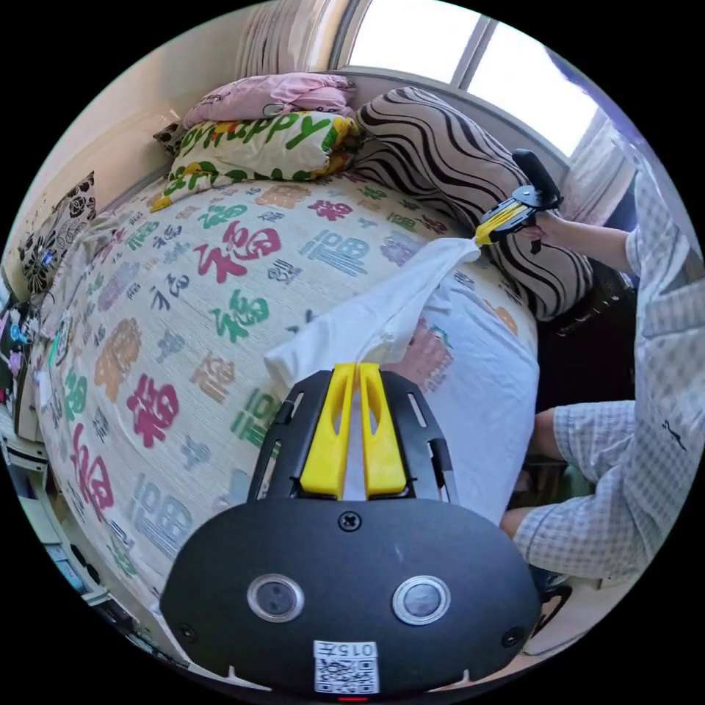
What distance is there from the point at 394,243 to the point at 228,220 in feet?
1.591

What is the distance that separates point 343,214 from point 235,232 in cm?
31.1

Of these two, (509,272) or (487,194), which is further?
(509,272)

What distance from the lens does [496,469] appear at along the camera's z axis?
0.331 m

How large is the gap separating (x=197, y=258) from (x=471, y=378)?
2.278 feet

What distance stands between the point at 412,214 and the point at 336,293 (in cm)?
50.4

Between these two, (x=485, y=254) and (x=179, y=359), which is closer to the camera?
(x=179, y=359)

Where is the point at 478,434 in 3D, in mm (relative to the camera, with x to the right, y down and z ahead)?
(239, 149, 350)

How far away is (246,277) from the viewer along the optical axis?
1.239ft

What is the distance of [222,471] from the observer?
0.830ft

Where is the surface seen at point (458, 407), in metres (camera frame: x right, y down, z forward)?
(0.195, 0.094, 0.362)

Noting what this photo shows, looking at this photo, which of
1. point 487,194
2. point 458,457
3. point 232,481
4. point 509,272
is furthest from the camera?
point 509,272

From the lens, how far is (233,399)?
0.296 meters

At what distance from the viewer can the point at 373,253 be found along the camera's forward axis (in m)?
0.472

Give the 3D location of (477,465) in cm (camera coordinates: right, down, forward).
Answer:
(23.3, 20.7, 32.7)

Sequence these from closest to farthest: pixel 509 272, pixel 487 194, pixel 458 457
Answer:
pixel 458 457, pixel 487 194, pixel 509 272

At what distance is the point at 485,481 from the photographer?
1.045ft

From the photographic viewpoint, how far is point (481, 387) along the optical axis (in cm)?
38.8

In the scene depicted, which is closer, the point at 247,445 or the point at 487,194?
the point at 247,445

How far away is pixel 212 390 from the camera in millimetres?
293

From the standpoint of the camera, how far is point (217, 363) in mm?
309

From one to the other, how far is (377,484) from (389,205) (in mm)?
805

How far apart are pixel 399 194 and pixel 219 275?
74.1 cm
